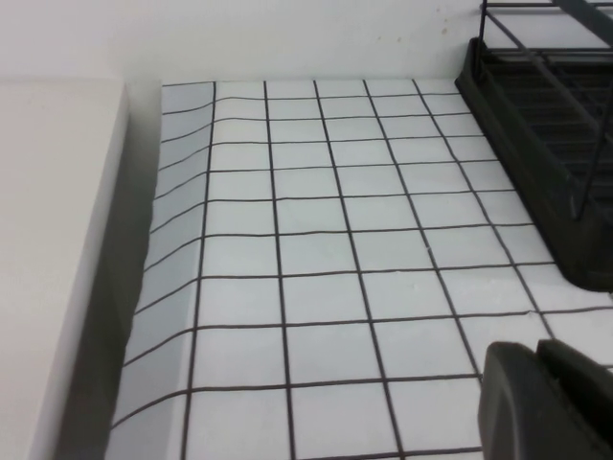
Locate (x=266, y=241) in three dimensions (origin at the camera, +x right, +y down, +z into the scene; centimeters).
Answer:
(-2.7, 0.3, 36.9)

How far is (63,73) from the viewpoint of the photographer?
0.533m

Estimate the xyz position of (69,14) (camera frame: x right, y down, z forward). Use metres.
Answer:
(-0.205, -0.189, 0.503)

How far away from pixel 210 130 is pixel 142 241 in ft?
0.649

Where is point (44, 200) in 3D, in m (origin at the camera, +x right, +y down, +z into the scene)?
(-0.178, -0.024, 0.395)

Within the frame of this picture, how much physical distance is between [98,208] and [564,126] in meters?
0.369

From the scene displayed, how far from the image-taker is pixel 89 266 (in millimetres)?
361

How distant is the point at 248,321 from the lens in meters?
0.315

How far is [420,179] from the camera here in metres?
0.432

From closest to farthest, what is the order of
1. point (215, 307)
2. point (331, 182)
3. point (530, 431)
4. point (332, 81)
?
1. point (530, 431)
2. point (215, 307)
3. point (331, 182)
4. point (332, 81)

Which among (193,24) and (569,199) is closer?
(569,199)

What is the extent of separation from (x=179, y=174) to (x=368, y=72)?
229 mm

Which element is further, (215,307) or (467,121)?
(467,121)

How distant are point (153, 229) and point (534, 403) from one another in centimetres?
33.1

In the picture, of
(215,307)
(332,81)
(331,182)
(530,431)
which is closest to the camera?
(530,431)

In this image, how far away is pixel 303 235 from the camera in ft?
1.230

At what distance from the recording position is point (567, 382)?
0.096 metres

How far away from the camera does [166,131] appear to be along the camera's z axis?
49.0cm

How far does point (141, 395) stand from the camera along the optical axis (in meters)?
0.281

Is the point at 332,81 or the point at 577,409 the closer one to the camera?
the point at 577,409

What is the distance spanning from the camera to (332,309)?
324 mm

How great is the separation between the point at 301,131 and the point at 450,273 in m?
0.193

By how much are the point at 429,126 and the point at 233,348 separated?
0.288m
